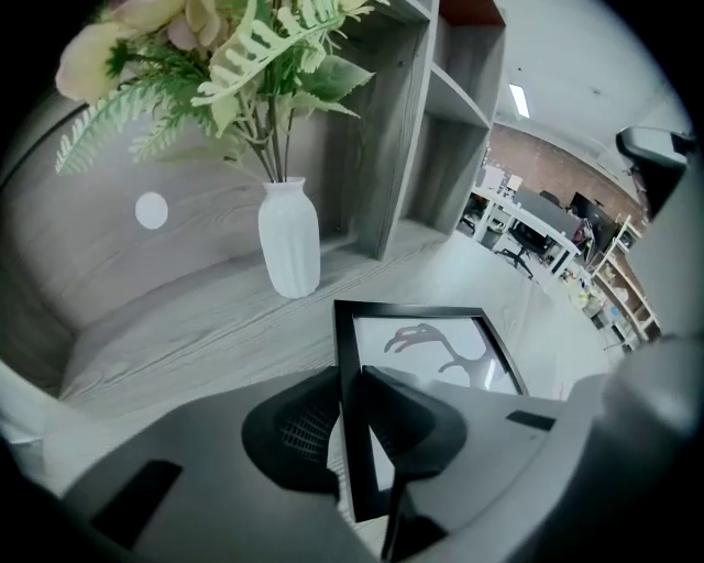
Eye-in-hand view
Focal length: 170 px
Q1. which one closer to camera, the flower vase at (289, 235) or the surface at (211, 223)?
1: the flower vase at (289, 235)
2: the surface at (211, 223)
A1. 1

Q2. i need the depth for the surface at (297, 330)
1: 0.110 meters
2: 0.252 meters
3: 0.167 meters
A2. 3

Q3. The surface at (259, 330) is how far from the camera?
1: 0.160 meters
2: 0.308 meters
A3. 1

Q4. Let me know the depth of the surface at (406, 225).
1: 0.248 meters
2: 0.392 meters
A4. 2

